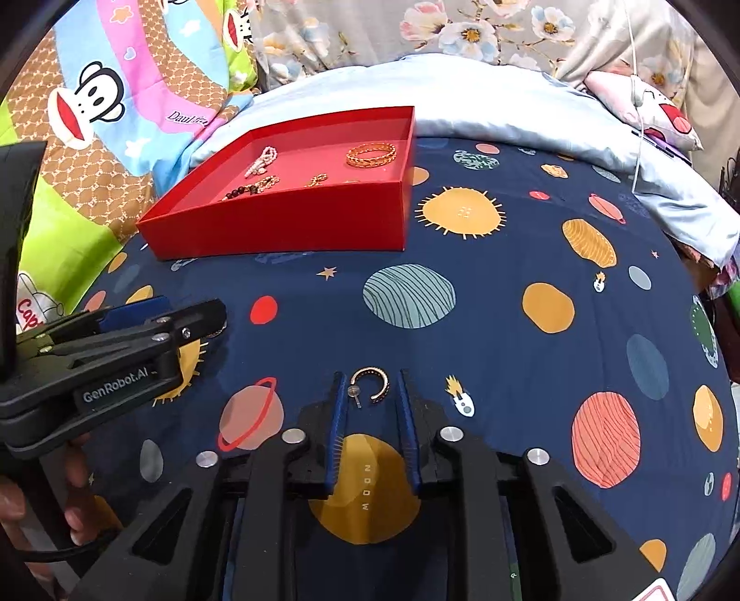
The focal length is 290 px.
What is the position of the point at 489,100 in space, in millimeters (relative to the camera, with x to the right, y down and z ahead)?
(216, -388, 389)

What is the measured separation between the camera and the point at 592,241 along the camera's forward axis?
17.4 centimetres

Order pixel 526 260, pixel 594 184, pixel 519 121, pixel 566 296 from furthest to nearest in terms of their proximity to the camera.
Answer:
pixel 519 121, pixel 594 184, pixel 526 260, pixel 566 296

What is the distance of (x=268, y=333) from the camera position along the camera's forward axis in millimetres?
156

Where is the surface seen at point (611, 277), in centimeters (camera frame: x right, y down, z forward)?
(17.0, -2.4, 15.0)

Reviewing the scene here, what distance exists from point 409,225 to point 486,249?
5.8 centimetres

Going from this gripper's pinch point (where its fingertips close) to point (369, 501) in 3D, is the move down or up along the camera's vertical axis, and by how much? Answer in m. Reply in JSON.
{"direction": "down", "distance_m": 0.039}

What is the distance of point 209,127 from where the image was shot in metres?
0.434

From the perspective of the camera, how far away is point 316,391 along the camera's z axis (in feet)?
0.428

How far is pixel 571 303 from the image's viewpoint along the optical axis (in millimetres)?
142

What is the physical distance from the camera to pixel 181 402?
13.3 centimetres

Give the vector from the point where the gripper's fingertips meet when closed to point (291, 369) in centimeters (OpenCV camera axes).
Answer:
(-4.2, -0.7, 1.1)

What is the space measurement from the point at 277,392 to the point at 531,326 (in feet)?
0.445

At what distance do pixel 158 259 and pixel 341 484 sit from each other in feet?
0.900

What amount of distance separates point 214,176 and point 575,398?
0.402 m

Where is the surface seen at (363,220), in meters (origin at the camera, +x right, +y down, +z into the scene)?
(-0.005, -0.055, 0.167)

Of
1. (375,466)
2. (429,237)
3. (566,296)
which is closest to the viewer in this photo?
(375,466)

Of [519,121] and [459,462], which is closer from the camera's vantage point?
[459,462]

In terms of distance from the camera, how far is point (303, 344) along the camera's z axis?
148 millimetres

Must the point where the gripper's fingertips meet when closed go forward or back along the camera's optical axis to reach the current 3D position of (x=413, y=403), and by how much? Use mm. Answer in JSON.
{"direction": "back", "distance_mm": 32}

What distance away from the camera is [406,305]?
0.154 metres

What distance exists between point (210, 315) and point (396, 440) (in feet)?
0.373

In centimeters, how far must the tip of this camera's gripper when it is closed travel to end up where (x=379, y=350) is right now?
2.1

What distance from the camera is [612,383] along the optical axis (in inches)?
4.19

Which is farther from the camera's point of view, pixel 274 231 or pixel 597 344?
pixel 274 231

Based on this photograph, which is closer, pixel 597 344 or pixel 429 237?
pixel 597 344

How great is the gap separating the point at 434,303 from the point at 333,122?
1.017 ft
